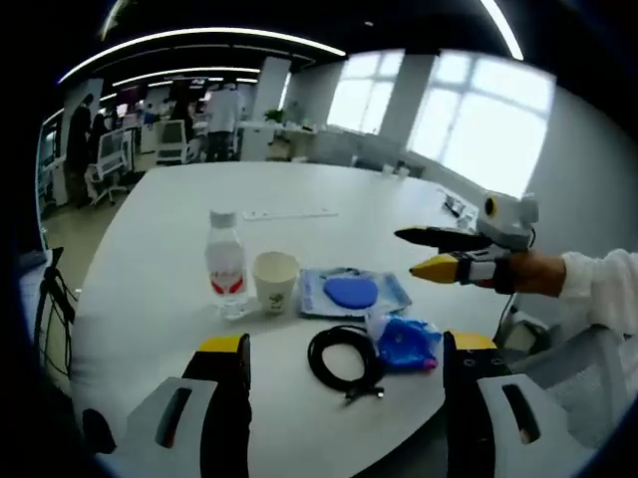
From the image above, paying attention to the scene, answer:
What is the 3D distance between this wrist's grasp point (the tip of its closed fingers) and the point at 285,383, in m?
0.182

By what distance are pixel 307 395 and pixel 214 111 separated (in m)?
2.840

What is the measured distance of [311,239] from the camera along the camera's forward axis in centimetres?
52.4

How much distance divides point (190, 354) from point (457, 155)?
285.0 cm

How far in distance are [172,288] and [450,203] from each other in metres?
1.429

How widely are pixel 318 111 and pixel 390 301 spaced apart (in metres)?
5.028

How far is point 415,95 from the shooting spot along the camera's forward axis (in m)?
2.366

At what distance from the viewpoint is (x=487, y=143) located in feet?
5.902

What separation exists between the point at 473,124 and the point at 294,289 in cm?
274.0

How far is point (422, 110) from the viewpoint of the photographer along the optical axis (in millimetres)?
2358

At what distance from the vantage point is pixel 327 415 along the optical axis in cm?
20.4

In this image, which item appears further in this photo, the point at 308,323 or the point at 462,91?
the point at 462,91

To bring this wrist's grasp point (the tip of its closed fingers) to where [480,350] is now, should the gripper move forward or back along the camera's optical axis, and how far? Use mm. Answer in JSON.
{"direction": "back", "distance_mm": 55}

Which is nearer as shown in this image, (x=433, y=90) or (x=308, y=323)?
(x=308, y=323)

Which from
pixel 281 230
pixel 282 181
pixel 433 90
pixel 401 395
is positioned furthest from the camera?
pixel 433 90

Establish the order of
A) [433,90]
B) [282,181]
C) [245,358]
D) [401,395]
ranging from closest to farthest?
[245,358]
[401,395]
[282,181]
[433,90]

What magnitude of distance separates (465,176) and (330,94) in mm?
3485

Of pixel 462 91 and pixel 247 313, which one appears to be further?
pixel 462 91

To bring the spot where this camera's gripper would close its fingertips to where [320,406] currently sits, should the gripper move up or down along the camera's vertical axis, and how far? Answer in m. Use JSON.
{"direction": "down", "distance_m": 0.157}

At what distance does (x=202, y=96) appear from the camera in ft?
6.645

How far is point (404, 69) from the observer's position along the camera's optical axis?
2348 mm

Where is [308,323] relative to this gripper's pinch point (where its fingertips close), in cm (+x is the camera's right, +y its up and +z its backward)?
(-4.8, -7.6, -19.9)

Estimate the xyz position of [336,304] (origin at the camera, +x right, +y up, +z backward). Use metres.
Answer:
(-0.006, -0.105, -0.365)

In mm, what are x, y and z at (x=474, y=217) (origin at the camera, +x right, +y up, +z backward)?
(927, 190, -1243)

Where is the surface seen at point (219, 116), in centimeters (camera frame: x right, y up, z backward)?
(-144.6, 155.6, -189.1)

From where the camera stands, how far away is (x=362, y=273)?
45.0 cm

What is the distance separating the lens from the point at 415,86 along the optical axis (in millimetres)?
2314
